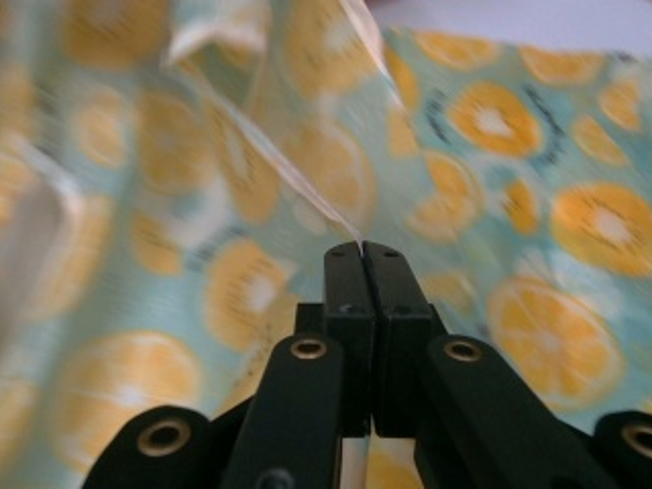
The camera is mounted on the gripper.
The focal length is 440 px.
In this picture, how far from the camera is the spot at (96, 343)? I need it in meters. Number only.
0.164
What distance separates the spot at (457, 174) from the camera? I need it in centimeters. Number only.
20.8
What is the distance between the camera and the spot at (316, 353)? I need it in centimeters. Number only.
6.9
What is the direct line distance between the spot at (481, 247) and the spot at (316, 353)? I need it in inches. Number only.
5.4
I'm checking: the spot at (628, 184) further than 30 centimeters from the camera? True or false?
false
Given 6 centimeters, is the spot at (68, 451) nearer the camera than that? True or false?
false
